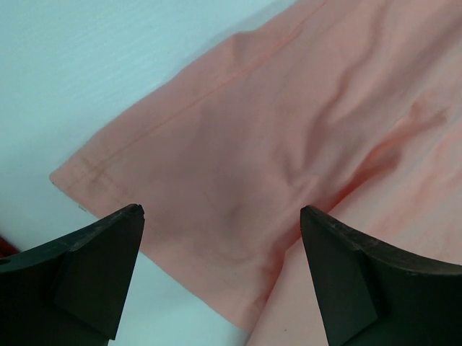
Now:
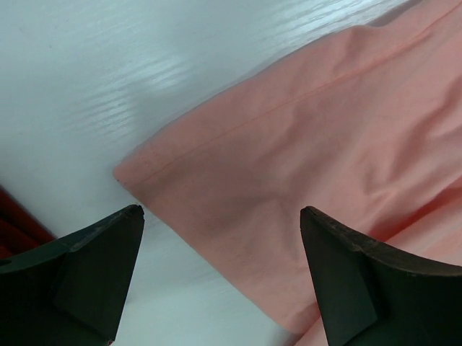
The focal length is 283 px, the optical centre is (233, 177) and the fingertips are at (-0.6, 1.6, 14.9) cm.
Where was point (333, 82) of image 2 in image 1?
[229, 82]
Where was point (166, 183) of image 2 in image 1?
[99, 184]
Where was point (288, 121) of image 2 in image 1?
[198, 119]
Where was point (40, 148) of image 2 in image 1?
out of view
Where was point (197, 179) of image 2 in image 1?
[127, 179]
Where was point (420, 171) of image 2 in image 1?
[331, 156]
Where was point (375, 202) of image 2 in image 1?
[299, 191]
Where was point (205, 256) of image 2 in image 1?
[150, 256]
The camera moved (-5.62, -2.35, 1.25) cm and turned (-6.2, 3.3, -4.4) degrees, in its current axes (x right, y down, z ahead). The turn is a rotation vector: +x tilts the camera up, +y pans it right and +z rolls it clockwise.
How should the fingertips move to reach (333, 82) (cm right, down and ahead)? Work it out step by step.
In image 1: (229, 82)
Lens distortion: small
Without the rotation = (229, 82) rotated by (6.2, -3.3, 4.4) degrees = (221, 46)
Parallax in x = 221 - 333 = -112 px
Pixels from centre = 221 - 233 = -12 px
Depth = (focal length * move right - pixels from centre * move ahead) / parallax = (283 * (-5.62) - (-12) * 1.25) / (-112) = (-1590.46 - (-15)) / (-112) = -1575.46 / (-112) = 14.1 cm
Right of the camera = (x - centre x) * depth / focal length = (333 - 233) * 14.1 / 283 = 5.0 cm
Down from the camera = (y - centre y) * depth / focal length = (82 - 177) * 14.1 / 283 = -4.7 cm
From the fingertips = (right, down, depth) - fingertips = (5.0, -4.7, 14.1) - (-0.6, 1.6, 14.9) = (5.6, -6.3, -0.8) cm
Would the fingertips close on that exact spot? no
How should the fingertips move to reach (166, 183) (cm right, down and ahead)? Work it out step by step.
In image 1: (99, 184)
Lens distortion: small
Without the rotation = (99, 184) rotated by (6.2, -3.3, 4.4) degrees = (79, 142)
Parallax in x = 79 - 166 = -87 px
Pixels from centre = 79 - 233 = -154 px
Depth = (focal length * move right - pixels from centre * move ahead) / parallax = (283 * (-5.62) - (-154) * 1.25) / (-87) = (-1590.46 - (-192.5)) / (-87) = -1397.96 / (-87) = 16.1 cm
Right of the camera = (x - centre x) * depth / focal length = (166 - 233) * 16.1 / 283 = -3.8 cm
Down from the camera = (y - centre y) * depth / focal length = (183 - 177) * 16.1 / 283 = 0.3 cm
From the fingertips = (right, down, depth) - fingertips = (-3.8, 0.3, 16.1) - (-0.6, 1.6, 14.9) = (-3.2, -1.3, 1.2) cm
Would the fingertips close on that exact spot? no
